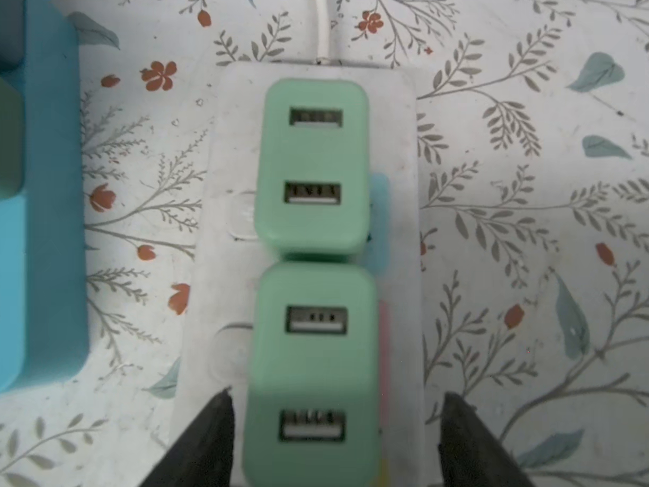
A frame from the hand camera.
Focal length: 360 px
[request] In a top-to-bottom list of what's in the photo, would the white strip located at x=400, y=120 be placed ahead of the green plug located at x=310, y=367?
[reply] Yes
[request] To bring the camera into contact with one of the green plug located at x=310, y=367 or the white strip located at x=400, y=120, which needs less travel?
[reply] The green plug
